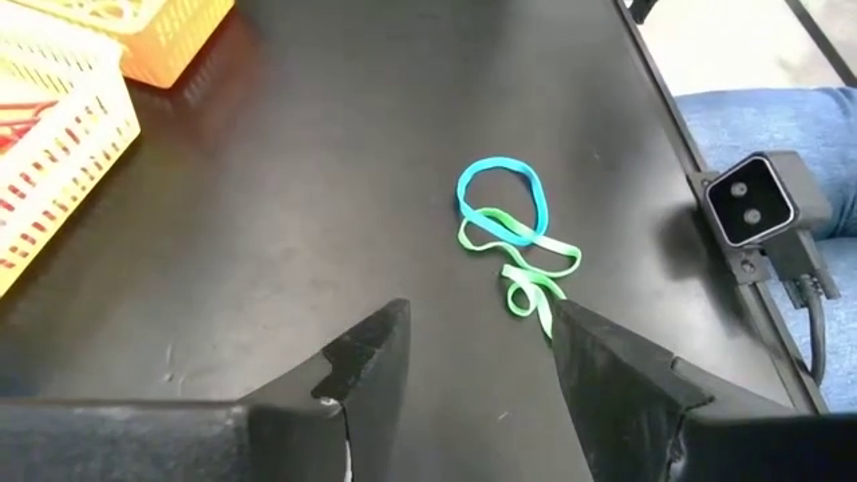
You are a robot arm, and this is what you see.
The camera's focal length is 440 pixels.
How far must the jaws travel forward to reach the level of the yellow basket at pixel <58, 58>? Answer: Around 15.0cm
To aim at the yellow basket at pixel <58, 58>, must I shift up or down in what my camera sees? Answer: Up
How far left/right must the TCP travel to sit in line with the yellow basket at pixel <58, 58>? Answer: 20.9cm to the left
